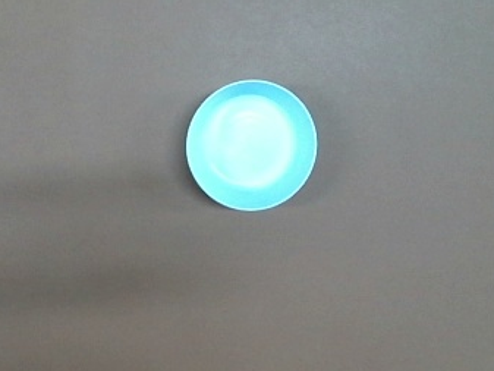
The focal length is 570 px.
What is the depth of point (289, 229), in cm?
57.8
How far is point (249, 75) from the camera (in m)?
0.54
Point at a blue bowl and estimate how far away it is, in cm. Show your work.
Location: (251, 145)
Edges: (185, 145), (318, 145)
Apparent span = 318 - 185 = 133 px
Actual span ≈ 12.6 cm
Depth = focal length · actual span / apparent span = 570 · 12.6 / 133 = 54.0 cm
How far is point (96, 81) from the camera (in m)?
0.55
